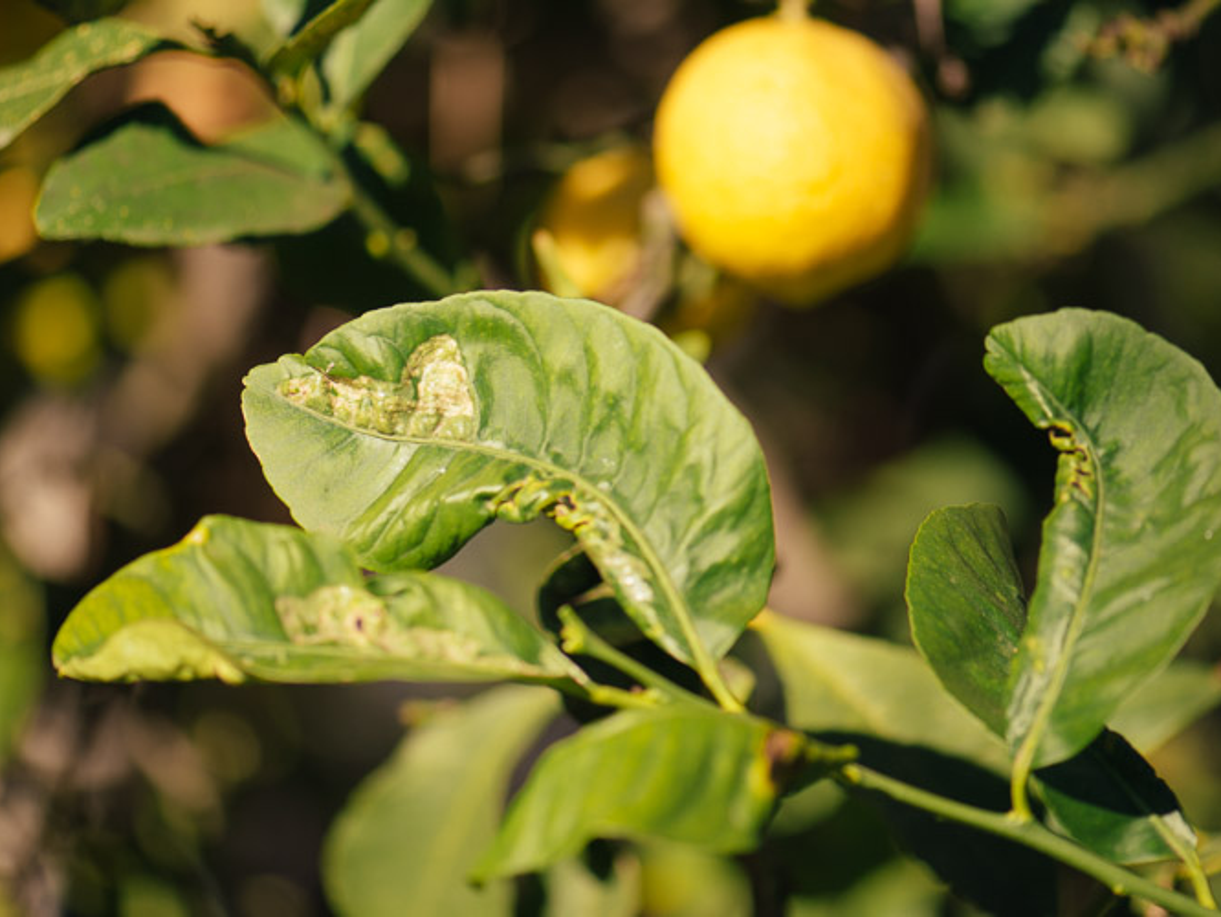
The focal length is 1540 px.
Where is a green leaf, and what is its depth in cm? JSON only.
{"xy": [527, 450], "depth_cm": 23.2}
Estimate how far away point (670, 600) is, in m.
0.228
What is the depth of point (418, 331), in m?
0.228
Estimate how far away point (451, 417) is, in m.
0.231
